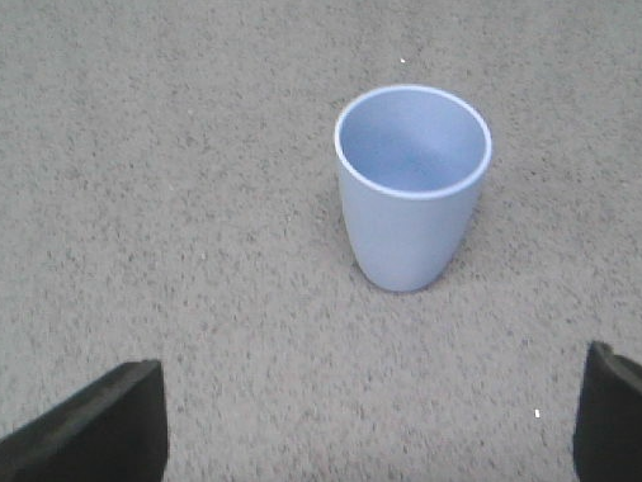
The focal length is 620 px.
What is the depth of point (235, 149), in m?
0.445
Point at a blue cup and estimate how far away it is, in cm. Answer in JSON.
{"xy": [414, 145], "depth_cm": 35.6}
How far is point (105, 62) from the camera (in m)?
0.496
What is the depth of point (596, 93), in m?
0.487
